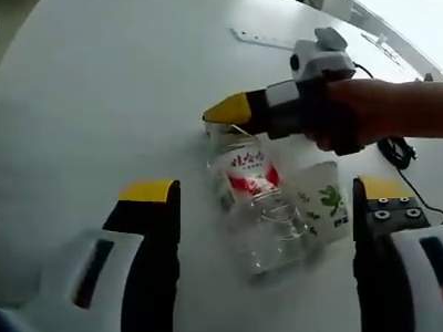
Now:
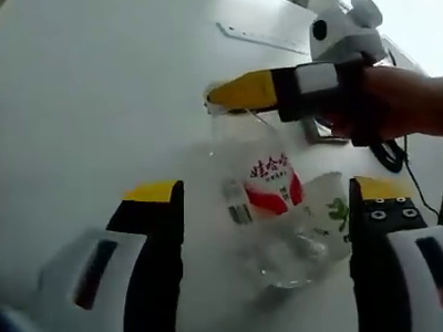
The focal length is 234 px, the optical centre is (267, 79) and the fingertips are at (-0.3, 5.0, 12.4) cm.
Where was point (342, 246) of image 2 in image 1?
[333, 230]
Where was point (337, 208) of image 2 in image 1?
[329, 195]
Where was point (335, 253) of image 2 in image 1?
[325, 237]
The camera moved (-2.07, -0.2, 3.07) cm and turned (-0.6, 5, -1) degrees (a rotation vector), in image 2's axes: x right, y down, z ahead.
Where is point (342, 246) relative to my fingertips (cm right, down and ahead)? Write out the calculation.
Same point in image 1: (333, 230)
Lens distortion: too large to triangulate
Depth by eye ≈ 15.6 cm
Right of the camera ≈ 6.5 cm
Down from the camera ≈ 14.4 cm
From the fingertips = (right, down, depth) - fingertips = (6.5, 14.4, 15.6) - (-0.3, 5.0, 12.4) = (6.8, 9.4, 3.2) cm
Would the fingertips close on that exact spot? no
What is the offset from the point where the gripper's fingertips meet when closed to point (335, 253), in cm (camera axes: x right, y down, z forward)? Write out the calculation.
Same point in image 1: (325, 237)
Lens distortion: too large to triangulate
Depth by eye ≈ 15.4 cm
Right of the camera ≈ 5.9 cm
Down from the camera ≈ 15.1 cm
From the fingertips = (right, down, depth) - fingertips = (5.9, 15.1, 15.4) - (-0.3, 5.0, 12.4) = (6.2, 10.1, 3.0) cm
Would the fingertips close on that exact spot? no
